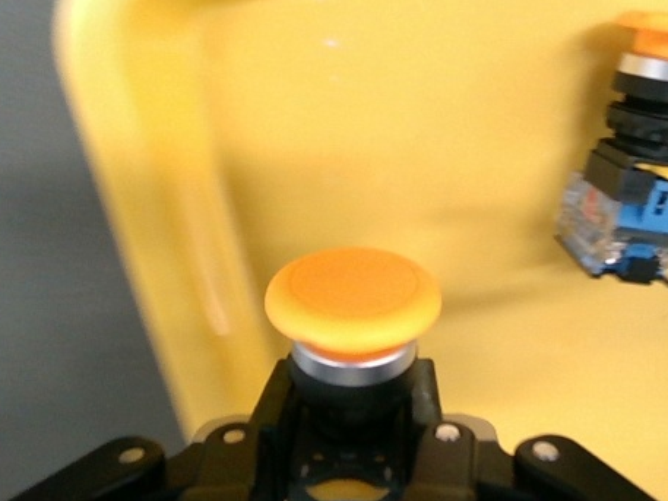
The distance from the yellow-capped button at column 354, row 308 to the yellow tray at column 347, row 69 is 3 inches.
